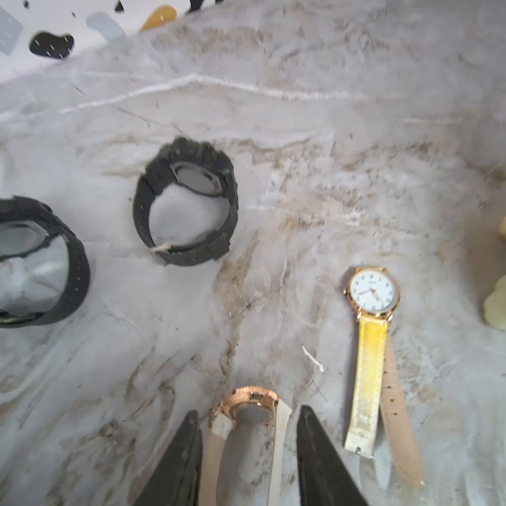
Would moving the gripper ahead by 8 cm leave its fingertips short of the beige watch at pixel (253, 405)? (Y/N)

N.

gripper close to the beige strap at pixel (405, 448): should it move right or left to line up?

Right.

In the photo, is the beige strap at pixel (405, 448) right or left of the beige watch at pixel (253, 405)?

Right.

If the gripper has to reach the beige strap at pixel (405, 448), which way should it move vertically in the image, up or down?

Down.

